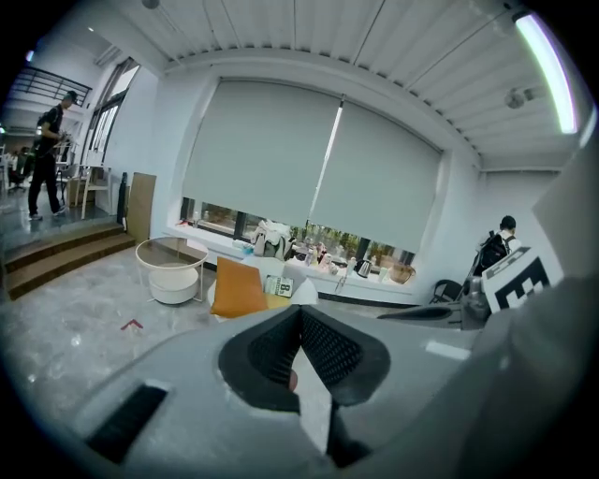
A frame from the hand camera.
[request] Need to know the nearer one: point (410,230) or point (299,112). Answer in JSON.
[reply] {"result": "point (299,112)"}
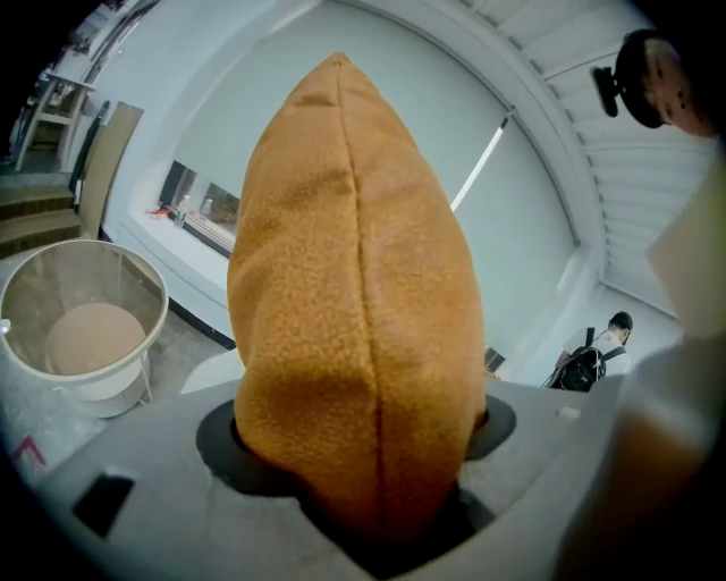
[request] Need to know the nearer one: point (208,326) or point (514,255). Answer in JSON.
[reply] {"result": "point (208,326)"}
